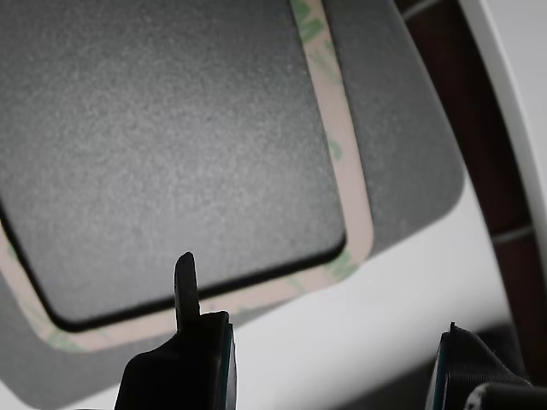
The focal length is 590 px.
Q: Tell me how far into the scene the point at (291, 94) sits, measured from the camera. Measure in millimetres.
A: 218 mm
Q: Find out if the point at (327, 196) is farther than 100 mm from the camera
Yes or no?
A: yes
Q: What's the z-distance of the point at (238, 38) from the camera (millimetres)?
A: 206 mm
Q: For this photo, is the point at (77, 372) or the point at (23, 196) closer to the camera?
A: the point at (23, 196)
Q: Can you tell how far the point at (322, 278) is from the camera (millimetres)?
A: 256 mm
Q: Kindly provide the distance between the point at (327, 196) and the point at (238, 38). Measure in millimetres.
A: 74 mm
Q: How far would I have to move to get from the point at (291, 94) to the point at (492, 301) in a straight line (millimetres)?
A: 150 mm
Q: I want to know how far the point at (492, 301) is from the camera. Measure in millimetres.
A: 280 mm
